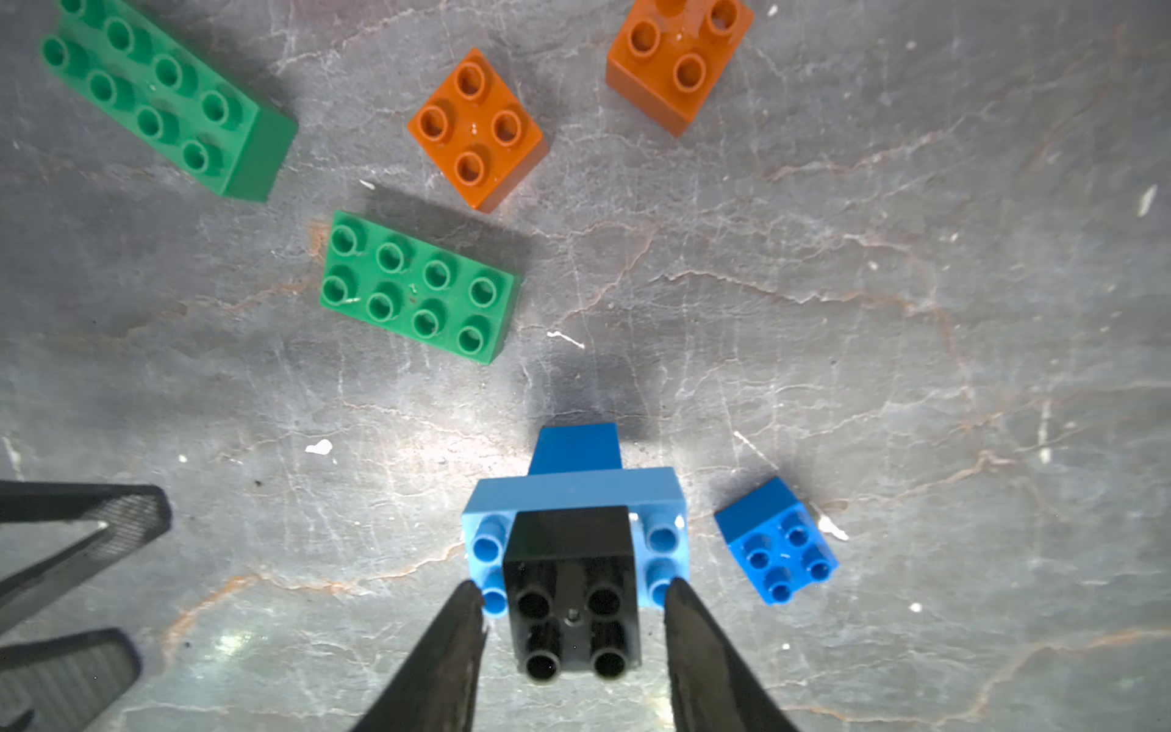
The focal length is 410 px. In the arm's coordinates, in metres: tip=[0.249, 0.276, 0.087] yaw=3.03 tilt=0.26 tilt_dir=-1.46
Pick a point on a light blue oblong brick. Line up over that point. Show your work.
Light blue oblong brick: pixel (573, 495)
Going straight down, the gripper lands at: (576, 598)
Offset right in the image ≈ -0.003 m
Offset up in the image ≈ 0.010 m
Image right, in the arm's axes = (cos(yaw), sin(yaw)) = (cos(3.03), sin(3.03)) = (-0.994, 0.111)
Image up, in the arm's axes = (-sin(yaw), cos(yaw)) = (-0.111, -0.994)
Move = offset right * image right + offset up * image up = -0.003 * (-0.994, 0.111) + 0.010 * (-0.111, -0.994) = (0.002, -0.010) m
Target = tip + move = (0.249, 0.276) + (0.002, -0.010) = (0.251, 0.266) m
Distance to move = sqrt(0.002^2 + (-0.010)^2) = 0.010 m
Already lined up (within 0.02 m)? 0.010 < 0.02, so yes
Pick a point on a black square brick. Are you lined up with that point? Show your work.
Black square brick: pixel (573, 634)
Going straight down, the gripper lands at: (576, 598)
Offset right in the image ≈ -0.001 m
Offset up in the image ≈ -0.010 m
Image right, in the arm's axes = (cos(yaw), sin(yaw)) = (cos(3.03), sin(3.03)) = (-0.994, 0.111)
Image up, in the arm's axes = (-sin(yaw), cos(yaw)) = (-0.111, -0.994)
Move = offset right * image right + offset up * image up = -0.001 * (-0.994, 0.111) + (-0.010) * (-0.111, -0.994) = (0.002, 0.010) m
Target = tip + move = (0.249, 0.276) + (0.002, 0.010) = (0.251, 0.286) m
Distance to move = sqrt(0.002^2 + 0.010^2) = 0.010 m
Lined up (within 0.02 m)? 0.010 < 0.02, so yes
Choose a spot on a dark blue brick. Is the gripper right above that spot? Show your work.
Dark blue brick: pixel (573, 446)
Going straight down, the gripper lands at: (576, 598)
Offset right in the image ≈ -0.005 m
Offset up in the image ≈ 0.009 m
Image right, in the arm's axes = (cos(yaw), sin(yaw)) = (cos(3.03), sin(3.03)) = (-0.994, 0.111)
Image up, in the arm's axes = (-sin(yaw), cos(yaw)) = (-0.111, -0.994)
Move = offset right * image right + offset up * image up = -0.005 * (-0.994, 0.111) + 0.009 * (-0.111, -0.994) = (0.004, -0.010) m
Target = tip + move = (0.249, 0.276) + (0.004, -0.010) = (0.253, 0.266) m
Distance to move = sqrt(0.004^2 + (-0.010)^2) = 0.011 m
Lined up (within 0.02 m)? 0.011 < 0.02, so yes
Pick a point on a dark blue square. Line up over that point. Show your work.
Dark blue square: pixel (777, 548)
Going straight down, the gripper lands at: (576, 598)
Offset right in the image ≈ 0.073 m
Offset up in the image ≈ -0.027 m (measured in the arm's xy plane; from this camera angle, the point appears above the landing spot)
Image right, in the arm's axes = (cos(yaw), sin(yaw)) = (cos(3.03), sin(3.03)) = (-0.994, 0.111)
Image up, in the arm's axes = (-sin(yaw), cos(yaw)) = (-0.111, -0.994)
Move = offset right * image right + offset up * image up = 0.073 * (-0.994, 0.111) + (-0.027) * (-0.111, -0.994) = (-0.070, 0.035) m
Target = tip + move = (0.249, 0.276) + (-0.070, 0.035) = (0.179, 0.311) m
Distance to move = sqrt((-0.070)^2 + 0.035^2) = 0.078 m
Already lined up (within 0.02 m)? 0.078 >= 0.02, so no
